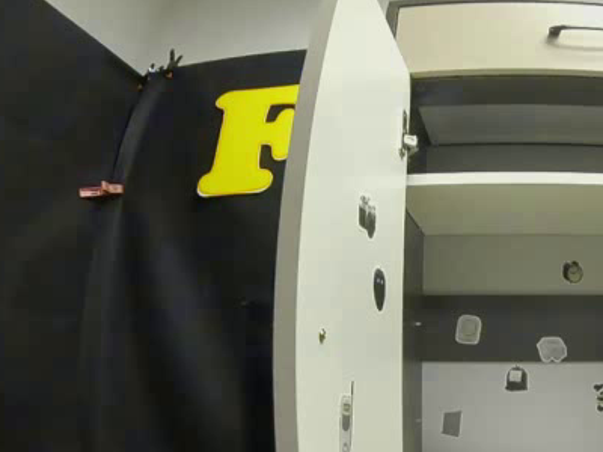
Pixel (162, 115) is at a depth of 115.6 cm.
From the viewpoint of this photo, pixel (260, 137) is 107.1 cm away.
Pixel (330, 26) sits 33.5 cm from the camera.
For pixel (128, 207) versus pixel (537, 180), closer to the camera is pixel (537, 180).
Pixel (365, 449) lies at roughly 34.5 cm from the camera.
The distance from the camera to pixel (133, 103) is 117.0 cm.
